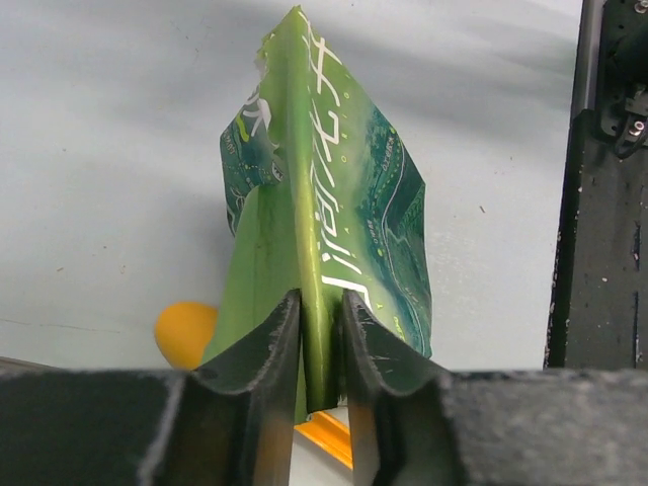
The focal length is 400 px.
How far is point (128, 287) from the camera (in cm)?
32.9
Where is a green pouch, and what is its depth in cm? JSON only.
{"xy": [325, 187], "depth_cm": 19.1}
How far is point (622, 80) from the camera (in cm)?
41.9
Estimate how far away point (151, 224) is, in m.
0.346
